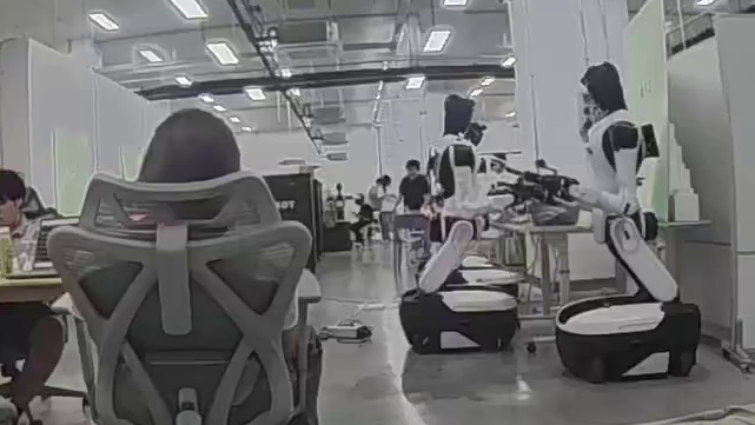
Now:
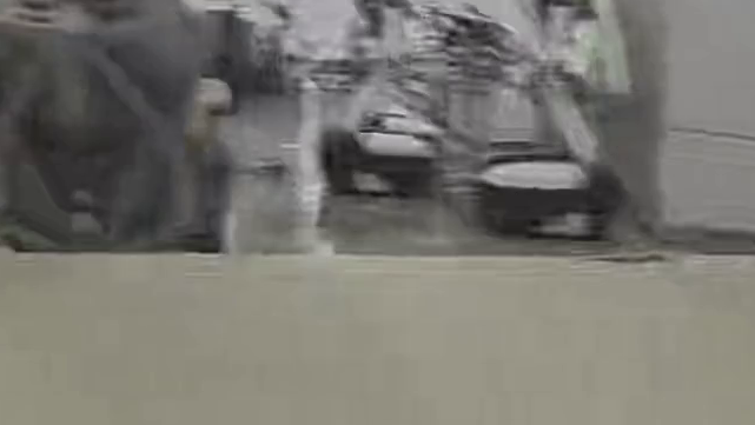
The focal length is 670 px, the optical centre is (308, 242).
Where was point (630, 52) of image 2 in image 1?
[695, 180]
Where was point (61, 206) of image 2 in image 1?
[166, 405]
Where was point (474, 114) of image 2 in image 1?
[549, 258]
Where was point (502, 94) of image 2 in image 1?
[575, 238]
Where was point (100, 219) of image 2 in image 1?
[203, 415]
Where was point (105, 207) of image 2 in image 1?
[207, 404]
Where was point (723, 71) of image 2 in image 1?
out of view
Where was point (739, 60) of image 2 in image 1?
out of view
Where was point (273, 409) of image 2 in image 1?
out of view
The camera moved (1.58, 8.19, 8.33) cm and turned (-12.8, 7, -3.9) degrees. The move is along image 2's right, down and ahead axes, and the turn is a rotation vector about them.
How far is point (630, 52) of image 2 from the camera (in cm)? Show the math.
Match in image 1: (695, 180)
Lens distortion: too large to triangulate
Depth by eye ~ 334.1 cm
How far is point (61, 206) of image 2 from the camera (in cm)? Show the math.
Match in image 1: (166, 405)
Lens distortion: too large to triangulate
Depth by eye ~ 130.1 cm
